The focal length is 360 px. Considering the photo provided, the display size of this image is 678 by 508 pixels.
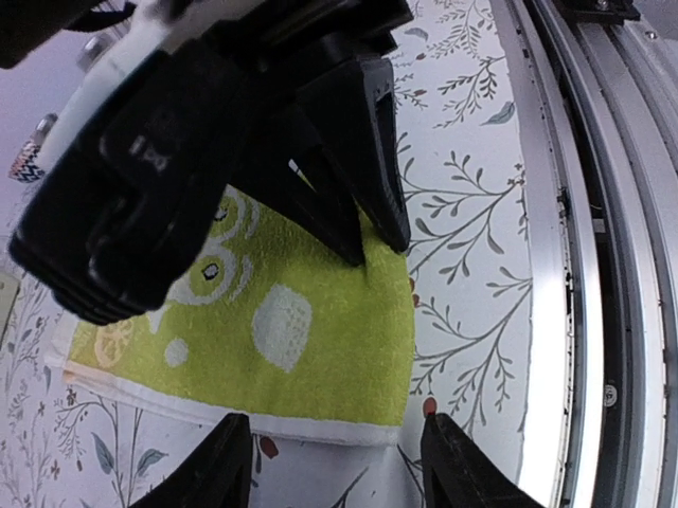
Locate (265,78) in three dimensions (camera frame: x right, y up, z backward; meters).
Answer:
(-0.021, 0.050, -0.096)

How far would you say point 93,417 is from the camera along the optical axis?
0.177 m

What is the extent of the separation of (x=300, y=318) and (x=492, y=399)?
0.283 ft

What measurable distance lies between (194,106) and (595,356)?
168mm

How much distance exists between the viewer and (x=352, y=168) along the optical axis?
115mm

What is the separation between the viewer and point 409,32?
251mm

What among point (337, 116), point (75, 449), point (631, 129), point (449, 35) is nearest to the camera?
point (337, 116)

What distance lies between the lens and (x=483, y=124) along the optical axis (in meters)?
0.181

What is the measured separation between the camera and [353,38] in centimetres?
9.7

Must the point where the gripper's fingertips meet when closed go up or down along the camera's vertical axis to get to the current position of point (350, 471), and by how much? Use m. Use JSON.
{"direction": "down", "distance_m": 0.035}

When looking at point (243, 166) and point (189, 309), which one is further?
point (189, 309)

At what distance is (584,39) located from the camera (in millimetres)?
186

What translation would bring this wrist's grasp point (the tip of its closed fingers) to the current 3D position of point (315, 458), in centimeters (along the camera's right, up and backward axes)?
(-0.9, -3.3, -3.5)

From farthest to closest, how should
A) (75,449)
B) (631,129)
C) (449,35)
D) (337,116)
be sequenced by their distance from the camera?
(449,35) > (75,449) > (631,129) > (337,116)

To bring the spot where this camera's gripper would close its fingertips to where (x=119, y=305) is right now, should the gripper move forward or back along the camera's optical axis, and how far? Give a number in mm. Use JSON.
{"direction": "back", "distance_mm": 49}

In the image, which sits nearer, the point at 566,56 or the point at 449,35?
the point at 566,56

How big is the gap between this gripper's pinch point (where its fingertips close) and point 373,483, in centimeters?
4.6

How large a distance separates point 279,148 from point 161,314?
0.125 m

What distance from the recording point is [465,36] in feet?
0.745

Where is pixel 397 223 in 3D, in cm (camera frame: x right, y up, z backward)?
(2.4, 1.0, -13.5)

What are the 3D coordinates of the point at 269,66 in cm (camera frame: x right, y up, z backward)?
(-2.0, 5.4, -9.7)

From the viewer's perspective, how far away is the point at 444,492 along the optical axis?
0.081 meters

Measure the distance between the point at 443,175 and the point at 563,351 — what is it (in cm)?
10.1

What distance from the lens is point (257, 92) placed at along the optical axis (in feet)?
0.324

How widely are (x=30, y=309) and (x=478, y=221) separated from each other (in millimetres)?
390

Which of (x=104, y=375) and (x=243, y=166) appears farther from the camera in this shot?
(x=104, y=375)

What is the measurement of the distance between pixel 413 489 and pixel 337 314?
7.7 cm
